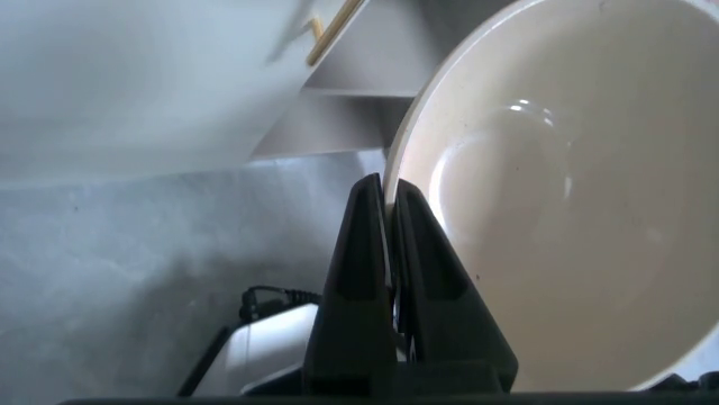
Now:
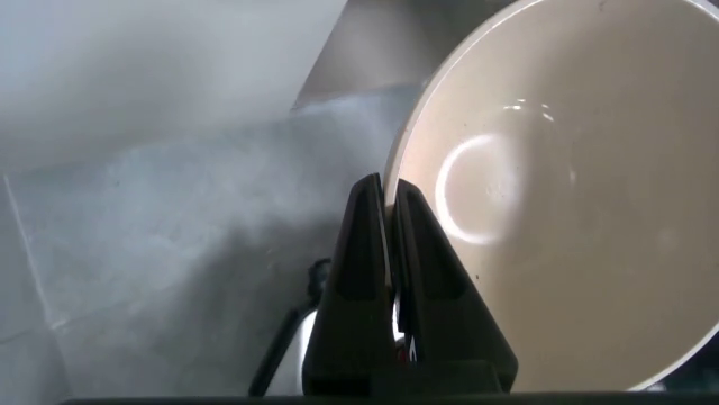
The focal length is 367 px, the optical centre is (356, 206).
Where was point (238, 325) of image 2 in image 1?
[170, 347]
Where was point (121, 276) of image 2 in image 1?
[66, 292]
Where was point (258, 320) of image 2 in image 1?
[189, 343]
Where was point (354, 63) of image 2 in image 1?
[299, 133]
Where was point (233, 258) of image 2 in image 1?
[173, 285]
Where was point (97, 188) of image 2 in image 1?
[57, 211]
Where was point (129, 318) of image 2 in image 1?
[66, 333]
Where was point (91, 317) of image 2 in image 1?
[27, 329]
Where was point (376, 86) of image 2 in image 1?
[316, 152]
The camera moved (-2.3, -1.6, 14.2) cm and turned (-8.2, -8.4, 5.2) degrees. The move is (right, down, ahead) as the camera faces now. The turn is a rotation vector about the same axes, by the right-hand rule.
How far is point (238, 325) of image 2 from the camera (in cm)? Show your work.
Match in image 1: (170, 347)
Lens distortion: small
Corrected for the turn = (170, 347) rotated by (8.2, 8.4, -5.2) degrees = (249, 296)
Shift in y = 296 - 325 = -29 px
Pixels from centre = 296 - 206 = 90 px
Depth = (focal length * move down - pixels from centre * move ahead) / shift = (367 * (-1.6) - 90 * 14.2) / (-29) = (-587.2 - 1278) / (-29) = -1865.2 / (-29) = 64.3 cm
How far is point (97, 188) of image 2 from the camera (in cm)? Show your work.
Match in image 1: (57, 211)
Lens distortion: small
Corrected for the turn = (57, 211) rotated by (8.2, 8.4, -5.2) degrees = (136, 183)
Shift in x = 136 - 97 = 39 px
Pixels from centre = 136 - 356 = -220 px
Depth = (focal length * move right - pixels from centre * move ahead) / shift = (367 * (-2.3) - (-220) * 14.2) / 39 = (-844.1 - (-3124)) / 39 = 2279.9 / 39 = 58.5 cm
